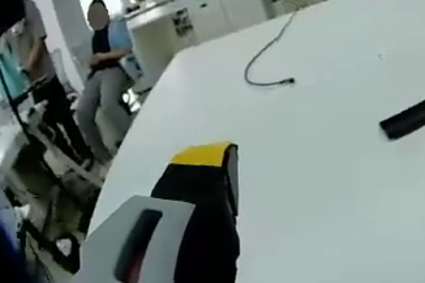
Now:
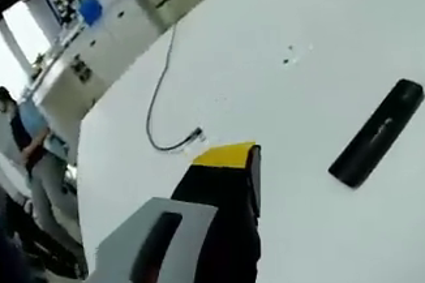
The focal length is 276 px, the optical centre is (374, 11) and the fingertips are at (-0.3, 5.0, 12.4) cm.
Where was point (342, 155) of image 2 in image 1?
[394, 116]
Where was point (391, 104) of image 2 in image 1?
out of view
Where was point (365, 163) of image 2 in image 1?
[410, 126]
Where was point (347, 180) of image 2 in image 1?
[392, 133]
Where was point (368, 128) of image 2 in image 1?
[420, 106]
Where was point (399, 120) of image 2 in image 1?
out of view
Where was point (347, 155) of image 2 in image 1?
[398, 118]
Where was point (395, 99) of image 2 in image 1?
out of view
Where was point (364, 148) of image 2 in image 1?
[413, 117]
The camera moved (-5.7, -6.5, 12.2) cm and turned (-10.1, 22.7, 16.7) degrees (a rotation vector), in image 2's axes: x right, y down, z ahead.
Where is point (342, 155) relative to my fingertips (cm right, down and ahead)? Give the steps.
Match in image 1: (394, 116)
Lens distortion: too large to triangulate
Depth ≈ 28.0 cm
Right of the camera ≈ -3.6 cm
Down from the camera ≈ 16.2 cm
From the fingertips = (right, down, depth) - fingertips = (-3.6, 16.2, 28.0) - (-0.3, 5.0, 12.4) = (-3.3, 11.2, 15.6) cm
Between the fingers? no
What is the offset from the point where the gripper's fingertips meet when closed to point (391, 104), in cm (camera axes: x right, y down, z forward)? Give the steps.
Match in image 1: out of view, so can't triangulate
Depth ≈ 31.8 cm
Right of the camera ≈ 2.1 cm
Down from the camera ≈ 11.2 cm
From the fingertips = (right, down, depth) - fingertips = (2.1, 11.2, 31.8) - (-0.3, 5.0, 12.4) = (2.4, 6.2, 19.4) cm
Between the fingers? no
